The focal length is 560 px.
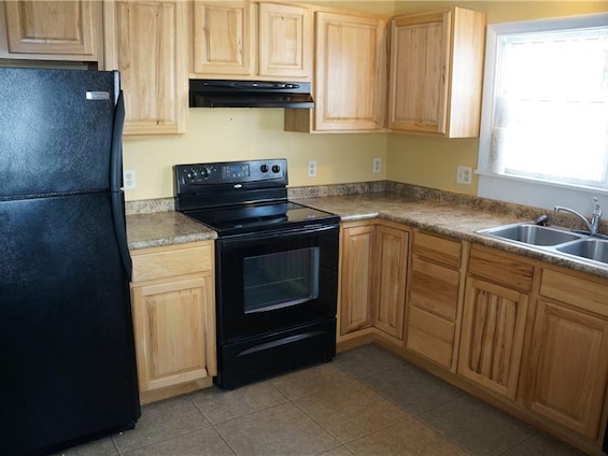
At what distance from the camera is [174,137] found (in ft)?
10.3

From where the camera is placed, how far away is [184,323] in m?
2.87

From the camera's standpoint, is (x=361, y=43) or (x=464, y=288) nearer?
(x=464, y=288)

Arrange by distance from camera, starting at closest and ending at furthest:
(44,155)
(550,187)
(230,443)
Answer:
(44,155), (230,443), (550,187)

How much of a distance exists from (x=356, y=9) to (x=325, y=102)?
0.74 m

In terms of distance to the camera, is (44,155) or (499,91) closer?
(44,155)

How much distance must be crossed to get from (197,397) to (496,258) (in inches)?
67.2

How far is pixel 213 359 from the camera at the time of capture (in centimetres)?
300

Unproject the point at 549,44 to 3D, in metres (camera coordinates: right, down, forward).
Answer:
(1.36, -1.01, 3.10)

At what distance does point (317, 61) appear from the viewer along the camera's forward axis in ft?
11.1

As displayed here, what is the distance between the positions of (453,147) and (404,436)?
6.15ft

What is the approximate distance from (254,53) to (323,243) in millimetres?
1134

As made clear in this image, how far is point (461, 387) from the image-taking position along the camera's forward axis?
3117 millimetres

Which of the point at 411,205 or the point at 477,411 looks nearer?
the point at 477,411

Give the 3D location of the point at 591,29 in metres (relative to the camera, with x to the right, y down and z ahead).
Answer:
(1.48, -1.02, 2.88)

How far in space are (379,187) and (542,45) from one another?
4.88 feet

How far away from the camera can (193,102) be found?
3.00 meters

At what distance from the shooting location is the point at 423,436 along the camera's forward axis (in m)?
2.68

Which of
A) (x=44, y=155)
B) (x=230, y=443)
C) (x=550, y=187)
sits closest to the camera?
(x=44, y=155)

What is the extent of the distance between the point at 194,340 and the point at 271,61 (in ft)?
5.25

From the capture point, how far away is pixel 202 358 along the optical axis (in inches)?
117

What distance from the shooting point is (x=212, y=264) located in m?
2.88

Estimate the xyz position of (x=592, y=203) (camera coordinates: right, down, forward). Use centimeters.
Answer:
(152, -13, 295)
